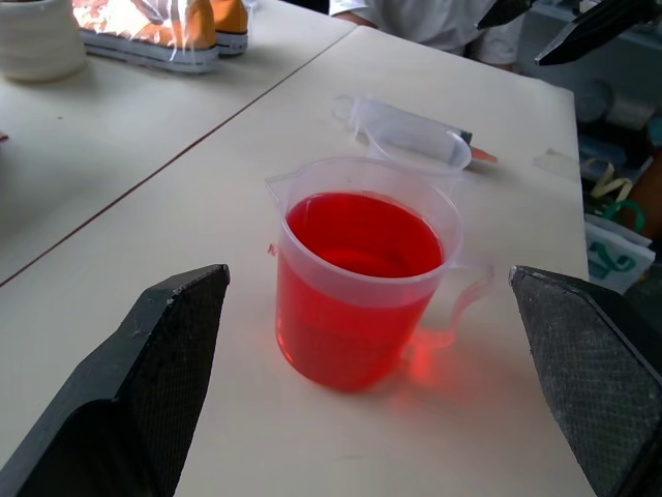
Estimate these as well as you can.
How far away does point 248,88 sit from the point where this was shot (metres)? 0.478 metres.
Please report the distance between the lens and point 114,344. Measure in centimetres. 6.4 centimetres.
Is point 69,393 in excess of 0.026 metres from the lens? Yes.
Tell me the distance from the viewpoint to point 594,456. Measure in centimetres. 6.9 centimetres.
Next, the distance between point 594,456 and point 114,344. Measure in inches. 3.2 inches.
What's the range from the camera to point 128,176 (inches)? 13.3 inches.
